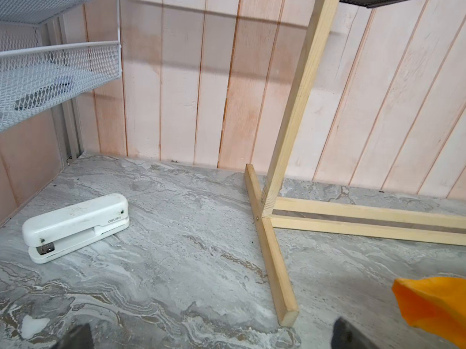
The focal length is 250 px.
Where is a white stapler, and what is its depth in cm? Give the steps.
Location: (75, 226)
Edges: (70, 205), (84, 246)
Span in pixels = √((84 − 70)² + (246 − 205)²) = 43 px
True span ≈ 4.4 cm
Depth = focal length × true span ÷ span in pixels = 250 × 4.4 ÷ 43 = 25.6 cm
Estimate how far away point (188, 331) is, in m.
0.209
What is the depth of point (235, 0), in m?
0.356
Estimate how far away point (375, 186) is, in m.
0.501
